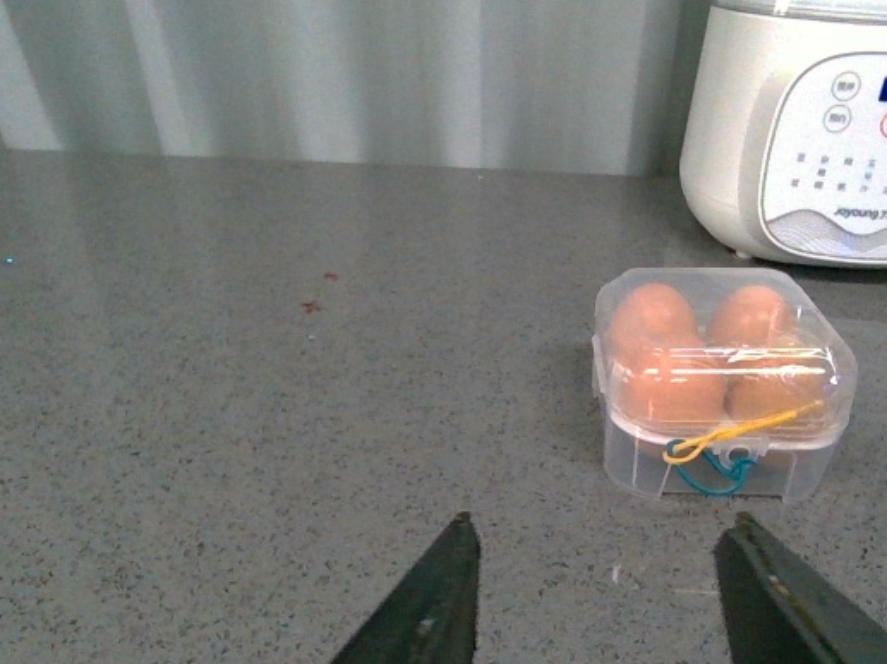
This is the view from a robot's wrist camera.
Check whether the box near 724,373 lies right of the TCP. yes
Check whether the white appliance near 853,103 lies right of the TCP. yes
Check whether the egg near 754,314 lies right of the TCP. yes
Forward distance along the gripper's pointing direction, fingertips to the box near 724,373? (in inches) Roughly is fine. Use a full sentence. Looking down the gripper's axis, the fingertips are behind the box near 724,373 by 6 in.
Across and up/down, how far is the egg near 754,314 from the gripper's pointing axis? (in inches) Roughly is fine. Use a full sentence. Aligning the claw with the egg near 754,314 in the tool frame takes 3 in to the right and 2 in down.
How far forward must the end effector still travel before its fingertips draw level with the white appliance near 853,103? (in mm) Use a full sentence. In the pointing direction, the distance still to close between the jaws and the white appliance near 853,103 is 375 mm.
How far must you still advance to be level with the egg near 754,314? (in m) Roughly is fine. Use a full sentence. Counting only the direction the gripper points, the egg near 754,314 is ahead of the jaw tips by 0.20 m.
